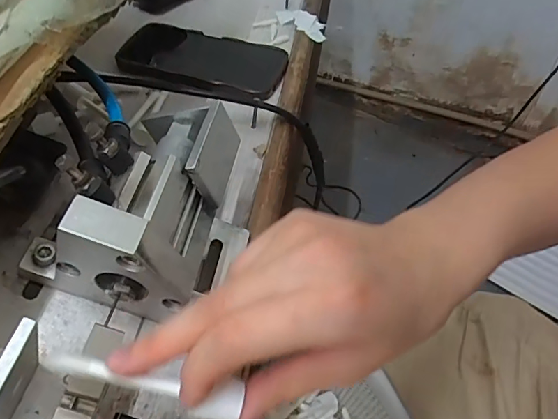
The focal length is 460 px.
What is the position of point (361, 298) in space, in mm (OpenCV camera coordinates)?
(30, 32, 169)

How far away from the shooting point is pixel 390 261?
19.1 centimetres

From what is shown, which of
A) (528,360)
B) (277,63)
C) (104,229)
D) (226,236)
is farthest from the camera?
(277,63)

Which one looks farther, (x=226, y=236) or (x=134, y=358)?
(x=226, y=236)

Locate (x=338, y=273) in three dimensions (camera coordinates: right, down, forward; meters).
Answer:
(0.022, 0.024, 0.174)

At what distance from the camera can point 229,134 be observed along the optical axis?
11.71 inches

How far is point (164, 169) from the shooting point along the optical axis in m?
0.24

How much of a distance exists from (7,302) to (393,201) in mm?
1308

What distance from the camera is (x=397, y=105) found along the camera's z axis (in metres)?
1.53

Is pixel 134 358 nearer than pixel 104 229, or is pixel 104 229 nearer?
pixel 134 358

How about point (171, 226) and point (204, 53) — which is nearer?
point (171, 226)

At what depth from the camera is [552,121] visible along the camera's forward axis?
1335 mm

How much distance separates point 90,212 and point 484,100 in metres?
1.38

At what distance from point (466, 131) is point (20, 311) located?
1.46 meters

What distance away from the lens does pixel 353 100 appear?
5.219 ft

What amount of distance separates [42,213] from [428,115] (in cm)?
140.9

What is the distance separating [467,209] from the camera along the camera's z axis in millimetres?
247

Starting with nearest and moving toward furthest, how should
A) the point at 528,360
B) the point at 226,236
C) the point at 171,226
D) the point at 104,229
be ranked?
the point at 104,229
the point at 171,226
the point at 226,236
the point at 528,360

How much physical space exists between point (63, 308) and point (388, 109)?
4.769ft

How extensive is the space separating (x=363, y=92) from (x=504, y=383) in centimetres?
129.3

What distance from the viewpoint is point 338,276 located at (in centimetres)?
17.3

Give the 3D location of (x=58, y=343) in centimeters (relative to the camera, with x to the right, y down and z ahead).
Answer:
(-11.5, 7.0, 23.8)

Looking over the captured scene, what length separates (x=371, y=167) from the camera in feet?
4.71
